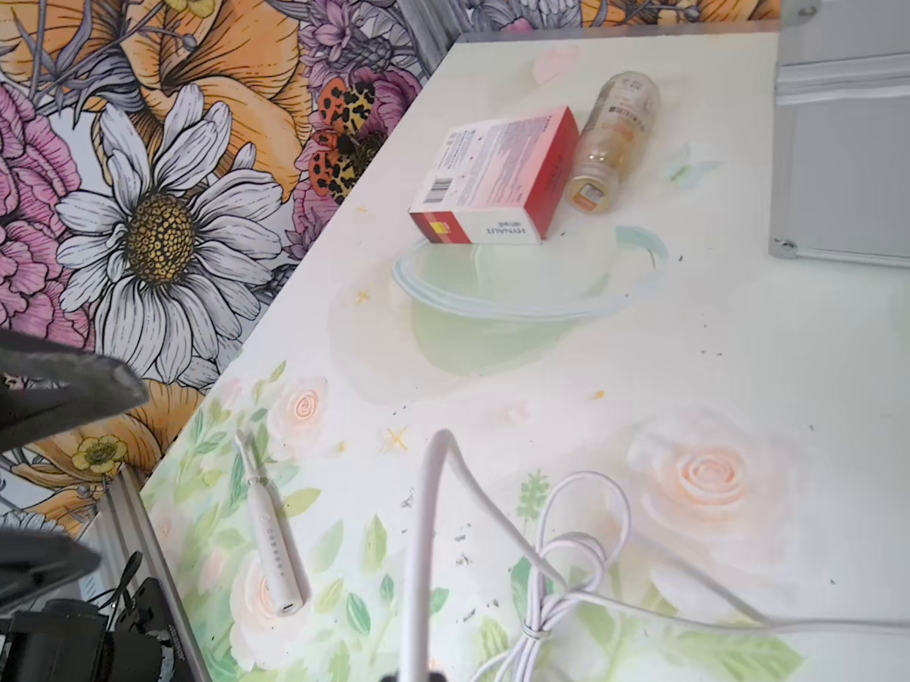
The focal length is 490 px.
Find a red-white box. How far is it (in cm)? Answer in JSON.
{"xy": [493, 185], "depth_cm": 44.1}
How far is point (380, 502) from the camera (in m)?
0.435
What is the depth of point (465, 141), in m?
0.489
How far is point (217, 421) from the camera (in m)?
0.626
